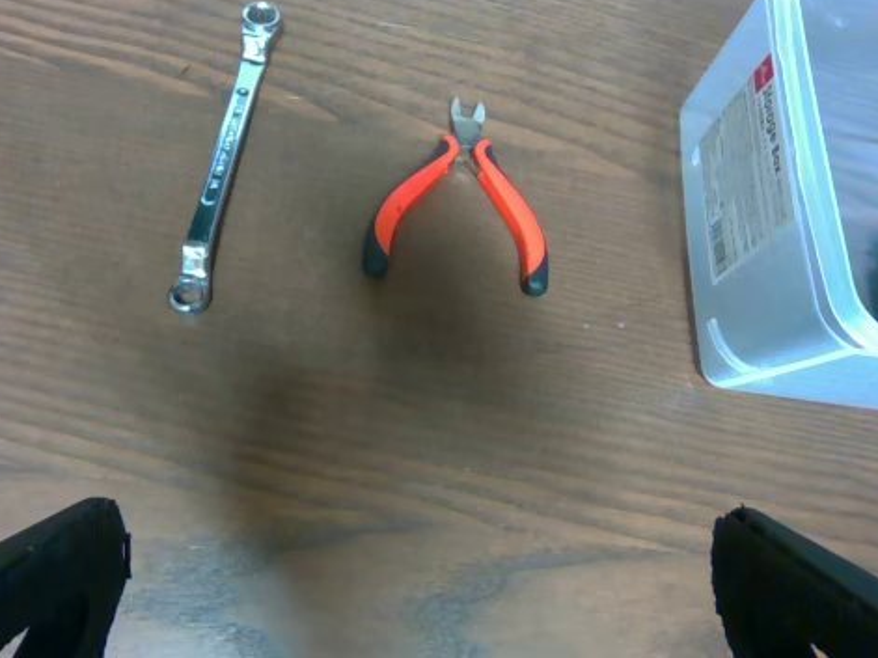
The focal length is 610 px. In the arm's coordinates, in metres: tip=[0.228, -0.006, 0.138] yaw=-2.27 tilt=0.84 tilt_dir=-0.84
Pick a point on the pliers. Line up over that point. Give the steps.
Pliers: pixel (465, 138)
Going straight down, the gripper lands at: (355, 548)
Gap right in the image ≈ 0.044 m
Gap up in the image ≈ 0.194 m
Image right, in the arm's axes = (cos(yaw), sin(yaw)) = (cos(-2.27), sin(-2.27)) = (-0.644, -0.765)
Image up, in the arm's axes = (-sin(yaw), cos(yaw)) = (0.765, -0.644)
Move = gap right × image right + gap up × image up = 0.044 × (-0.644, -0.765) + 0.194 × (0.765, -0.644) = (0.120, -0.159) m
New position = tip + move = (0.228, -0.006) + (0.120, -0.159) = (0.348, -0.165) m
Length of the move = √(0.120² + (-0.159)²) = 0.199 m
Already lined up (within 0.02 m)? 0.199 ≥ 0.02, so no
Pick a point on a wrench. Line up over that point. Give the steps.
Wrench: pixel (196, 284)
Going straight down, the gripper lands at: (355, 548)
Gap right in the image ≈ -0.073 m
Gap up in the image ≈ 0.104 m
Image right, in the arm's axes = (cos(yaw), sin(yaw)) = (cos(-2.27), sin(-2.27)) = (-0.644, -0.765)
Image up, in the arm's axes = (-sin(yaw), cos(yaw)) = (0.765, -0.644)
Move = gap right × image right + gap up × image up = -0.073 × (-0.644, -0.765) + 0.104 × (0.765, -0.644) = (0.127, -0.011) m
New position = tip + move = (0.228, -0.006) + (0.127, -0.011) = (0.355, -0.017) m
Length of the move = √(0.127² + (-0.011)²) = 0.127 m
Already lined up (within 0.02 m)? 0.127 ≥ 0.02, so no
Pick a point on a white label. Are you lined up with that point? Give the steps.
White label: pixel (742, 148)
Going straight down, the gripper lands at: (355, 548)
Gap right in the image ≈ 0.137 m
Gap up in the image ≈ 0.146 m
Image right, in the arm's axes = (cos(yaw), sin(yaw)) = (cos(-2.27), sin(-2.27)) = (-0.644, -0.765)
Image up, in the arm's axes = (-sin(yaw), cos(yaw)) = (0.765, -0.644)
Move = gap right × image right + gap up × image up = 0.137 × (-0.644, -0.765) + 0.146 × (0.765, -0.644) = (0.023, -0.199) m
New position = tip + move = (0.228, -0.006) + (0.023, -0.199) = (0.251, -0.205) m
Length of the move = √(0.023² + (-0.199)²) = 0.200 m
Lined up (within 0.02 m)? 0.200 ≥ 0.02, so no
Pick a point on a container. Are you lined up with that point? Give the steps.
Container: pixel (847, 118)
Going straight down, the gripper lands at: (355, 548)
Gap right in the image ≈ 0.267 m
Gap up in the image ≈ 0.234 m
Image right, in the arm's axes = (cos(yaw), sin(yaw)) = (cos(-2.27), sin(-2.27)) = (-0.644, -0.765)
Image up, in the arm's axes = (-sin(yaw), cos(yaw)) = (0.765, -0.644)
Move = gap right × image right + gap up × image up = 0.267 × (-0.644, -0.765) + 0.234 × (0.765, -0.644) = (0.007, -0.355) m
New position = tip + move = (0.228, -0.006) + (0.007, -0.355) = (0.235, -0.361) m
Length of the move = √(0.007² + (-0.355)²) = 0.355 m
Lined up (within 0.02 m)? 0.355 ≥ 0.02, so no
